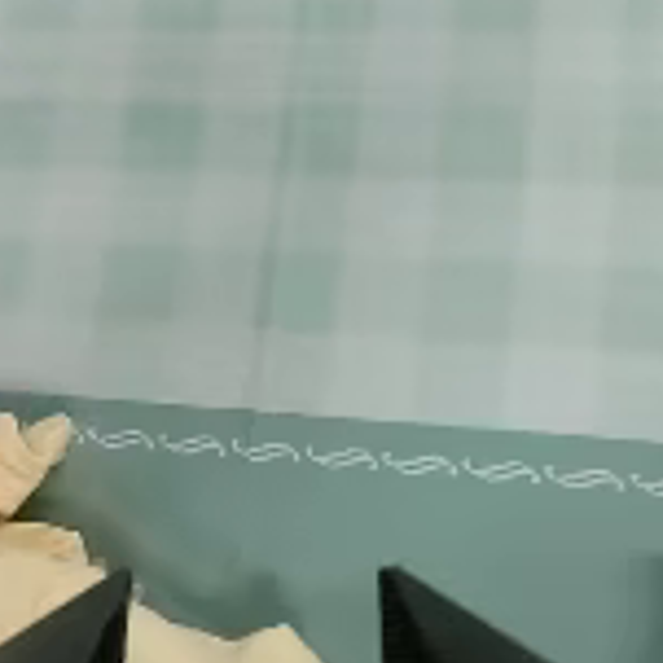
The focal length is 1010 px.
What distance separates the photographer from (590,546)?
43.8 centimetres

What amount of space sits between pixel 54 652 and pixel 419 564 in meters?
0.314

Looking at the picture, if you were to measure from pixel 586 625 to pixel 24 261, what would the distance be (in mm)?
319

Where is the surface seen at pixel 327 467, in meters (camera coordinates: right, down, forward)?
(-0.002, 0.063, 0.461)

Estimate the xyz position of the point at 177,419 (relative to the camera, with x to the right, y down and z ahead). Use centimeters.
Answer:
(-7.3, 4.2, 47.5)

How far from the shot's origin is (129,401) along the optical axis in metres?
0.480

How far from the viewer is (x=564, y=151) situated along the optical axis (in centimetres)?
49.2

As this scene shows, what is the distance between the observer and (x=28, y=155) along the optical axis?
0.523 meters

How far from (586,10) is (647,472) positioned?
22.5 cm

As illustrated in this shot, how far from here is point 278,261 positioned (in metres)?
0.492

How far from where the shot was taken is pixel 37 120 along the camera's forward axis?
0.528 metres

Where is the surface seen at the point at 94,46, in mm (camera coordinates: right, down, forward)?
(-126, -151, 537)

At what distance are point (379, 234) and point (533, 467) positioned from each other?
0.131 meters

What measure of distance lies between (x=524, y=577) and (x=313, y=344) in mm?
142

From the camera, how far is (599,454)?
17.71 inches

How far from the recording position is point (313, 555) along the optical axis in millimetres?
450

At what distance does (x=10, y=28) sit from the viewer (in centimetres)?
54.6

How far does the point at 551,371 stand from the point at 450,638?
0.315m
